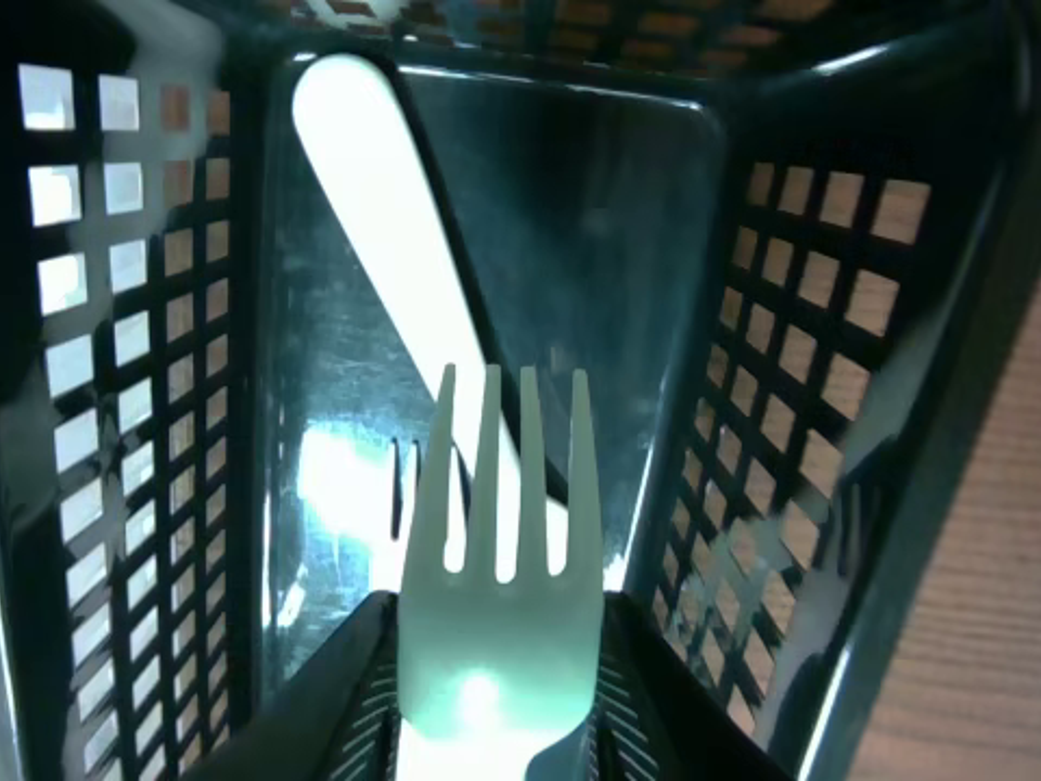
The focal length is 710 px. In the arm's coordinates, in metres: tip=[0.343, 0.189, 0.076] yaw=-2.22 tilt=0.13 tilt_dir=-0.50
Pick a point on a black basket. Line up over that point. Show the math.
Black basket: pixel (762, 181)
Where the gripper would land: (491, 646)
Gap right in the image ≈ 0.052 m
Gap up in the image ≈ 0.059 m
Image right, in the arm's axes = (cos(yaw), sin(yaw)) = (cos(-2.22), sin(-2.22)) = (-0.605, -0.797)
Image up, in the arm's axes = (-sin(yaw), cos(yaw)) = (0.797, -0.605)
Move = gap right * image right + gap up * image up = 0.052 * (-0.605, -0.797) + 0.059 * (0.797, -0.605) = (0.016, -0.077) m
Target = tip + move = (0.343, 0.189) + (0.016, -0.077) = (0.359, 0.112) m
Distance to move = sqrt(0.016^2 + (-0.077)^2) = 0.079 m
Lined up already (within 0.02 m)? 0.079 >= 0.02, so no
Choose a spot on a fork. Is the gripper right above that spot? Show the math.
Fork: pixel (495, 638)
Where the gripper would land: (491, 646)
Gap right in the image ≈ 0.001 m
Gap up in the image ≈ 0.006 m
Image right, in the arm's axes = (cos(yaw), sin(yaw)) = (cos(-2.22), sin(-2.22)) = (-0.605, -0.797)
Image up, in the arm's axes = (-sin(yaw), cos(yaw)) = (0.797, -0.605)
Move = gap right * image right + gap up * image up = 0.001 * (-0.605, -0.797) + 0.006 * (0.797, -0.605) = (0.004, -0.004) m
Target = tip + move = (0.343, 0.189) + (0.004, -0.004) = (0.347, 0.185) m
Distance to move = sqrt(0.004^2 + (-0.004)^2) = 0.006 m
Lined up (within 0.02 m)? 0.006 < 0.02, so yes
